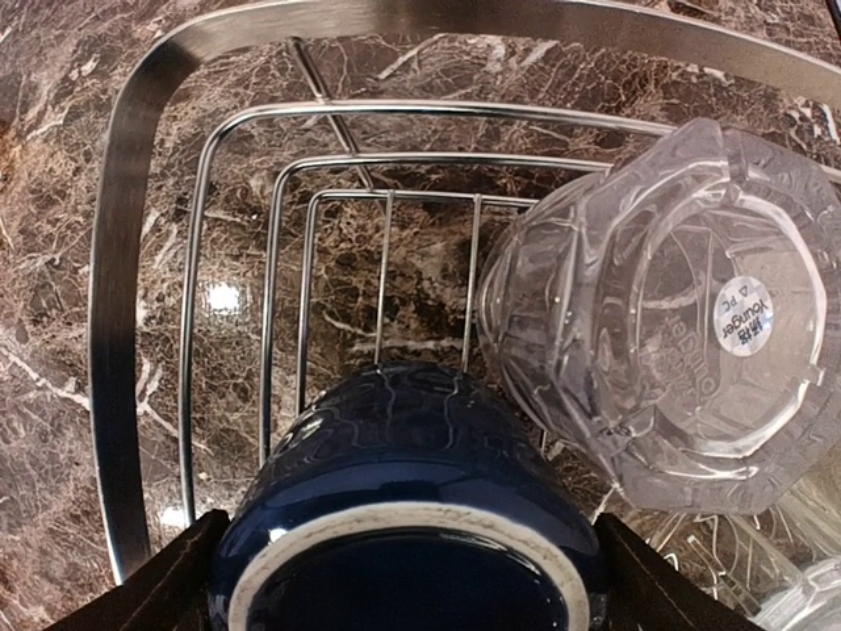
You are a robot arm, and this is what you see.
**Question:** If the image is split into two equal columns numbered 0 and 1 from the left, which holds the dish rack seen at (594, 23), column 0 or column 1?
**Answer:** column 1

**Question:** Which way should the wrist camera pan, right or left, to bring the dish rack seen at (594, 23) to the middle of the image?
**Answer:** right

